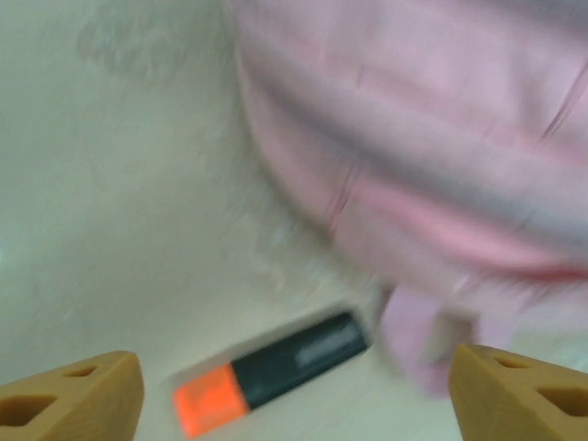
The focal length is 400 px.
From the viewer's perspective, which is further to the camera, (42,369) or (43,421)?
(42,369)

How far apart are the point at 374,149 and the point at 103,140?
0.19 meters

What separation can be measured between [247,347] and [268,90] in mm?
137

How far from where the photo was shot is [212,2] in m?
0.28

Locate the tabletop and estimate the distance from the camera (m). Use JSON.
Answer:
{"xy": [91, 182], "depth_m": 0.247}

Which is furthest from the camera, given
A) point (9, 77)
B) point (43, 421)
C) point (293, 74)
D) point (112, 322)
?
point (9, 77)

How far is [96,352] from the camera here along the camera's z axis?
21.9 cm

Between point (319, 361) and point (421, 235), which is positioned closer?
point (421, 235)

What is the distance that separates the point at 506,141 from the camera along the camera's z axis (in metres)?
0.14

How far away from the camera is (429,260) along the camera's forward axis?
0.17 m

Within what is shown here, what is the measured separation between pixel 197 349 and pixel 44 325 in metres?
0.09

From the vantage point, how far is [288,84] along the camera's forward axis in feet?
0.52

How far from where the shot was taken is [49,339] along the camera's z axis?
0.22 metres

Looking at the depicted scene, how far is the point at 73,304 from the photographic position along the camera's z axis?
0.743 feet

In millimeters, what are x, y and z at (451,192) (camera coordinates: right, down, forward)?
(60, -11, 150)

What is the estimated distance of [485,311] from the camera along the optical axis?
16.8 cm

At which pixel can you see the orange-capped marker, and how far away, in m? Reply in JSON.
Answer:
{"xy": [273, 370], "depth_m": 0.202}

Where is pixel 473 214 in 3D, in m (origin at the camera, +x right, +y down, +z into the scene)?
(0.069, -0.002, 0.153)

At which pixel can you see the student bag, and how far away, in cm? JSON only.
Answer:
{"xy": [424, 132], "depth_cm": 14.2}

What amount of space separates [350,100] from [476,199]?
6.0cm
